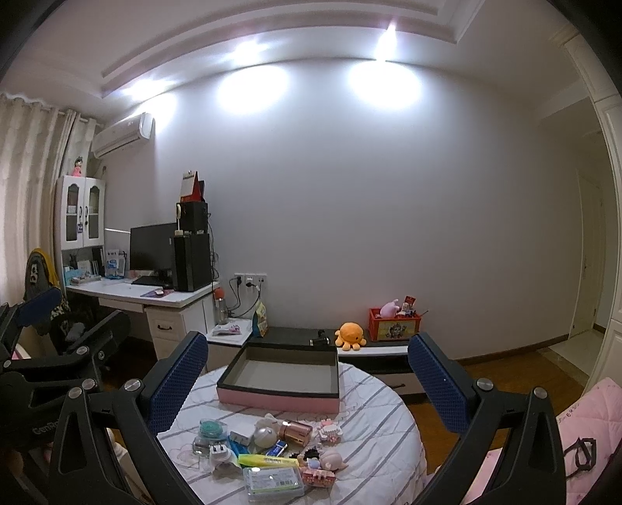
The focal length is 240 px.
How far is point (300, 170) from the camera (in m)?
1.543
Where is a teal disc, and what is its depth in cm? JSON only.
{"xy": [210, 429], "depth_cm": 33.3}
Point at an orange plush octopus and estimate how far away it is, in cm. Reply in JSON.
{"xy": [351, 334], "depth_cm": 135.3}
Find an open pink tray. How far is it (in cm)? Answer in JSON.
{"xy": [278, 400], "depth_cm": 45.5}
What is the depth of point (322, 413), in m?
0.451
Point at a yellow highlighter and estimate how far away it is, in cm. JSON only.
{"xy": [268, 461], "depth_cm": 28.7}
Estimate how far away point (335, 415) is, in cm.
44.2
